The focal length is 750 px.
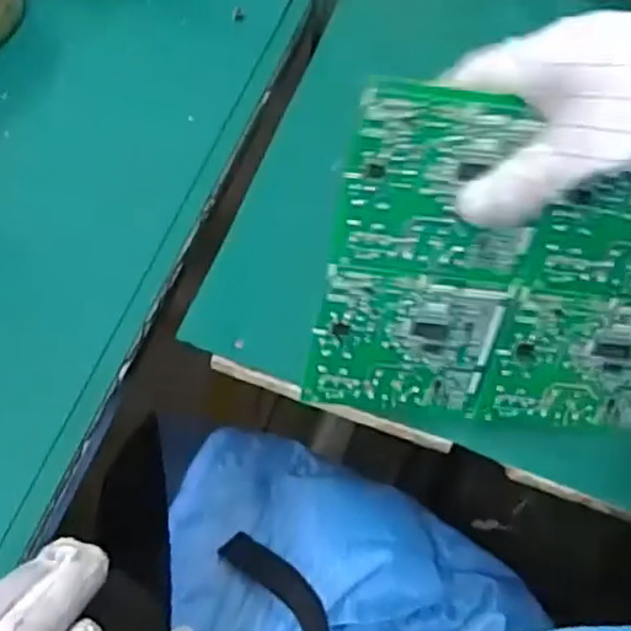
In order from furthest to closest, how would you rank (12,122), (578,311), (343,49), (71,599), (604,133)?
(343,49) → (12,122) → (578,311) → (604,133) → (71,599)

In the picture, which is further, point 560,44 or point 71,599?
point 560,44

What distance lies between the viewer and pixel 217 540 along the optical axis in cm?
56.2

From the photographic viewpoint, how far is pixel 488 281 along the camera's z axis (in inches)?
15.00

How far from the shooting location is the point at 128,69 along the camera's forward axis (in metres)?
0.502

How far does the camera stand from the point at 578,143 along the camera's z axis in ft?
1.058

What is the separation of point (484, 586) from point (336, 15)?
41.3 centimetres

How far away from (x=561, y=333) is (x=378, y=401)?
0.100 meters

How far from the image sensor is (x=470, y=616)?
0.487 metres

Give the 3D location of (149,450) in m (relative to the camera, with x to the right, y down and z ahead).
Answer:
(-0.141, 0.115, 0.616)

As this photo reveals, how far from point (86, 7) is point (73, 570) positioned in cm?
39.1

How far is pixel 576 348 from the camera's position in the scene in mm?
406

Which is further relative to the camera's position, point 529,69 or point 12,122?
point 12,122

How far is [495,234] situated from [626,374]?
4.63 inches

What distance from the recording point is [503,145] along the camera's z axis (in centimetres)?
34.7

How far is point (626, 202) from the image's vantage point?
1.205 feet

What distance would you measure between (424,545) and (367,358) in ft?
0.740

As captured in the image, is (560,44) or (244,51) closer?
(560,44)

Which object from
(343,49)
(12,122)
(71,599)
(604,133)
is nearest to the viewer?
(71,599)

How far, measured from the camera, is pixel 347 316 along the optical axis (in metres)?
0.385

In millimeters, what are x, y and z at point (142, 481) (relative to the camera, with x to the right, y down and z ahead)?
(-148, 142, 619)

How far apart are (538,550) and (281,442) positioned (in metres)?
0.520

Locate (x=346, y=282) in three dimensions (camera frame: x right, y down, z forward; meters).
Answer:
(0.014, -0.015, 0.375)
